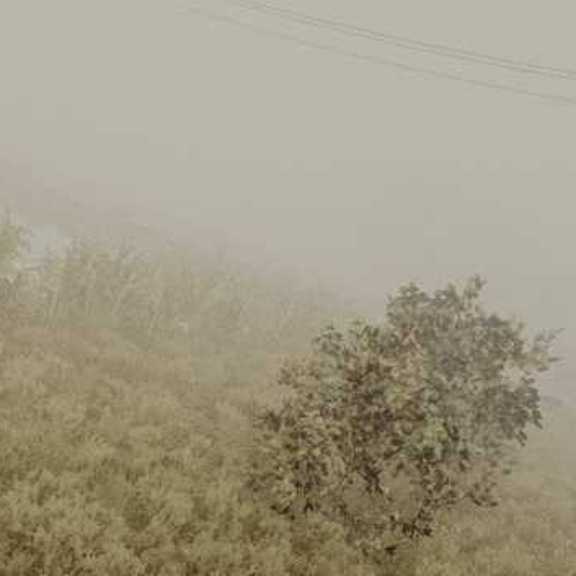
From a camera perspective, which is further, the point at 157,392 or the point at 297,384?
the point at 157,392

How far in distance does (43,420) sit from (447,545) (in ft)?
18.1

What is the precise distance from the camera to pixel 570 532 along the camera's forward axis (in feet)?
30.6

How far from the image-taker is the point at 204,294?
13.7 m

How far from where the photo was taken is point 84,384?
8.03m

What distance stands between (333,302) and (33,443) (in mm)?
16384

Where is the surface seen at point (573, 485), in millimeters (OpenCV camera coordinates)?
(6846, 4736, 11941)

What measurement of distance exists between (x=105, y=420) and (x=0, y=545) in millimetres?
2325

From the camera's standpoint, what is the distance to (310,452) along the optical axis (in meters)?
6.37

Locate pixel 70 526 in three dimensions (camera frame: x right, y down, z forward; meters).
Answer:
(-1.80, 2.00, 4.43)

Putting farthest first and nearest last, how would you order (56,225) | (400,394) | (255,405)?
1. (56,225)
2. (255,405)
3. (400,394)

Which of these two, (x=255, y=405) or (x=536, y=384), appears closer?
(x=255, y=405)

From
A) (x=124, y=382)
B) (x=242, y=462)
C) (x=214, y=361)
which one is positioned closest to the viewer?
(x=242, y=462)

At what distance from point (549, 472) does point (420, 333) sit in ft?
26.5

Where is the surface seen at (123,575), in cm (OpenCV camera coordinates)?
(-142, 251, 457)

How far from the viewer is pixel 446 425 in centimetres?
656

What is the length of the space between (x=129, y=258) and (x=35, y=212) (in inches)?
167

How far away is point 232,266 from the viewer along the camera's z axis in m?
25.1

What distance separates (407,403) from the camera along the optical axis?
6603 millimetres

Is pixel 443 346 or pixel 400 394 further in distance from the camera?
pixel 443 346
